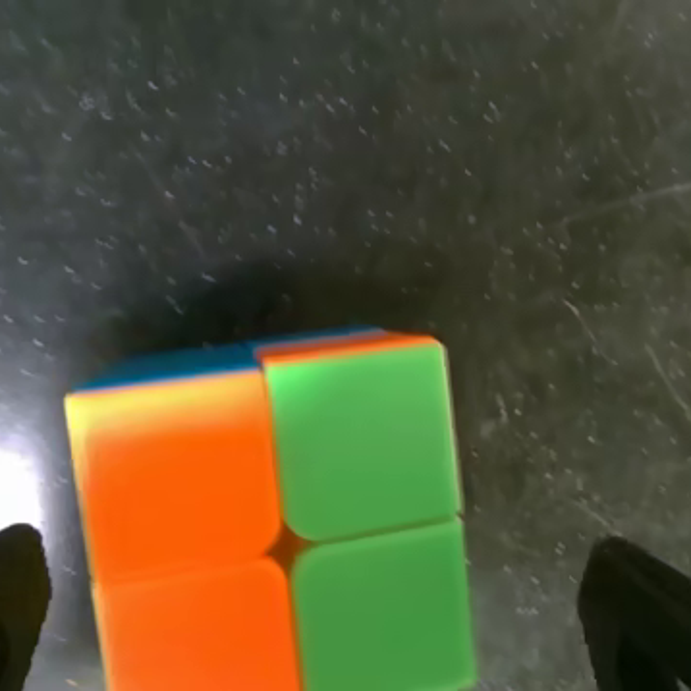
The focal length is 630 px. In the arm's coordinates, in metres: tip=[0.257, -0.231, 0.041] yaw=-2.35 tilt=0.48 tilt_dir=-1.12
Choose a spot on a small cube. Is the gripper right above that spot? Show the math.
Small cube: at (271, 508)
Spot straight below the gripper: (317, 543)
Gap right in the image ≈ -0.008 m
Gap up in the image ≈ 0.009 m
Image right, in the arm's axes = (cos(yaw), sin(yaw)) = (cos(-2.35), sin(-2.35)) = (-0.703, -0.711)
Image up, in the arm's axes = (-sin(yaw), cos(yaw)) = (0.711, -0.703)
Move = gap right · image right + gap up · image up = -0.008 · (-0.703, -0.711) + 0.009 · (0.711, -0.703) = (0.012, -0.001) m
Target = tip + move = (0.257, -0.231) + (0.012, -0.001) = (0.269, -0.232) m
Length of the move = √(0.012² + (-0.001)²) = 0.012 m
Lined up (within 0.02 m)? 0.012 < 0.02, so yes
